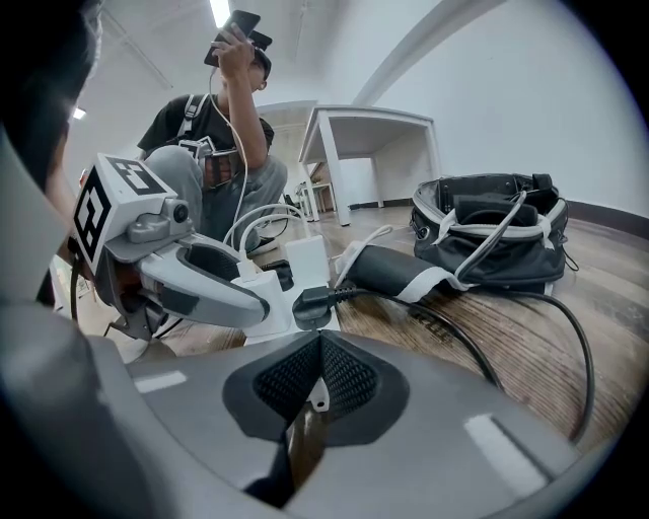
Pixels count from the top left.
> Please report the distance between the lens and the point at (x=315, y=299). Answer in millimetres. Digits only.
131
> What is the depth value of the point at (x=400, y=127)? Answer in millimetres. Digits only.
963
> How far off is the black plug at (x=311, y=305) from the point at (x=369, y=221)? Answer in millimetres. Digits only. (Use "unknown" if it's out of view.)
879
